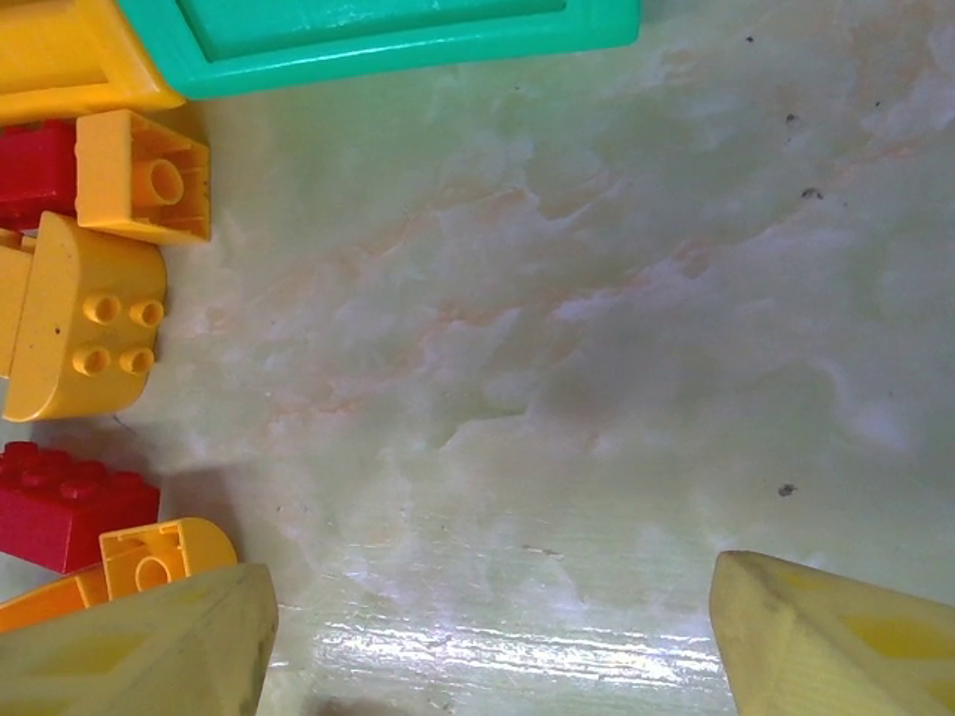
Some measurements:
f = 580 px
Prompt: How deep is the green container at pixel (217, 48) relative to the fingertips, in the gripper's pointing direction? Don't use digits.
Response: nine centimetres

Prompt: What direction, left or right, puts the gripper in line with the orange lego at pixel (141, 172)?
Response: left

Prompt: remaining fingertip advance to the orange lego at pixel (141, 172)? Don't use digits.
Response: ten centimetres

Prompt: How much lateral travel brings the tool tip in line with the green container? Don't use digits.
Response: left: seven centimetres

